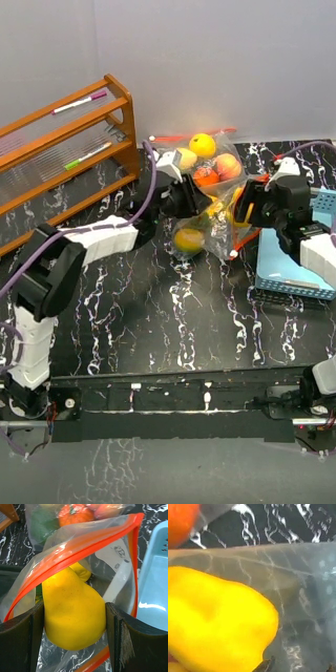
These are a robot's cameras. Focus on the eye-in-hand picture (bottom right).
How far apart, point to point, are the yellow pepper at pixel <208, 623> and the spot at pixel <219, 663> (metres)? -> ~0.025 m.
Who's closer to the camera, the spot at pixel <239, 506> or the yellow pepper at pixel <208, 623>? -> The yellow pepper at pixel <208, 623>.
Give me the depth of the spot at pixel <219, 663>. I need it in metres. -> ~0.184 m.
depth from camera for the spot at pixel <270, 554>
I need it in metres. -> ~0.324 m.
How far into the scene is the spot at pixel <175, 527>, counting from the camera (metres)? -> ~0.236 m.
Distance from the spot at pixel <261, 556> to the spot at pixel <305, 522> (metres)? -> ~0.091 m.
